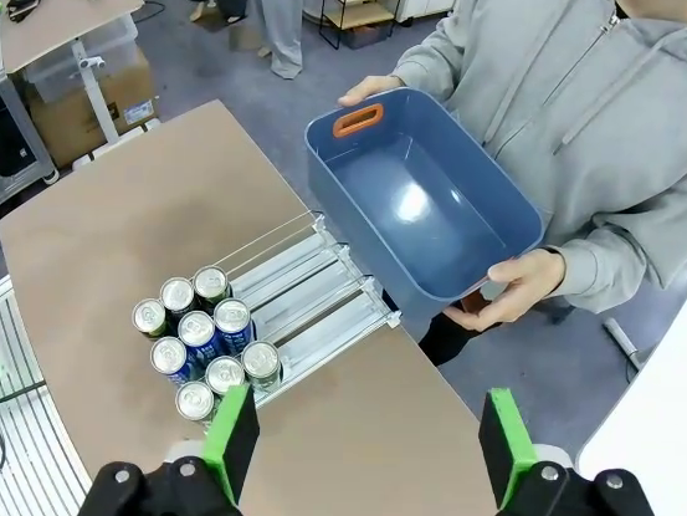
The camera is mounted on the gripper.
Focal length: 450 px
Q: Could you figure out which of the surface at [369, 402] and the surface at [538, 34] is farther away?
(A) the surface at [538, 34] (B) the surface at [369, 402]
A: (B)
Q: Could you figure out which of the surface at [36, 400] and the surface at [272, 459] is farther away?
(A) the surface at [36, 400] (B) the surface at [272, 459]
A: (A)
Q: Let me check the distance from the surface at [36, 400] to the surface at [670, 510].
(A) 759 mm (B) 244 mm (C) 430 mm (D) 1340 mm
A: (D)
Q: what depth is the surface at [306, 381] at
(A) 2112 mm (B) 409 mm (C) 707 mm (D) 1222 mm
A: (C)
